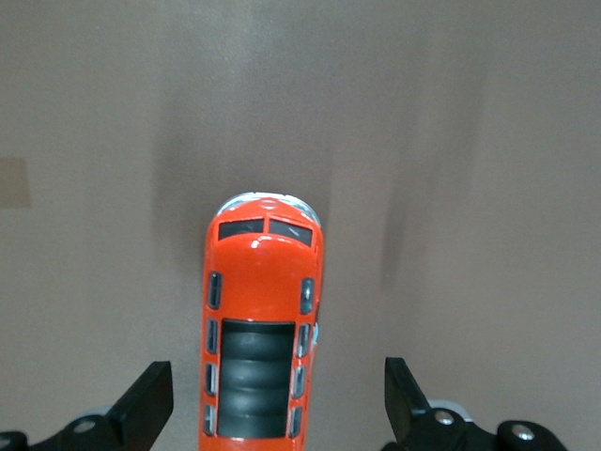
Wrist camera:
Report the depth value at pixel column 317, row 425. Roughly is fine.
Pixel column 317, row 425 sits about 200 mm away.

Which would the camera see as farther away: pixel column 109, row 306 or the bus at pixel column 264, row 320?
It would be pixel column 109, row 306.

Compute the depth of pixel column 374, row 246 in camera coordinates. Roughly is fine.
That's 184 mm.

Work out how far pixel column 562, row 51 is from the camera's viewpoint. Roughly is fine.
173 mm, roughly.

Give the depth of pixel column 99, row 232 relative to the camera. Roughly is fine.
Looks like 172 mm.

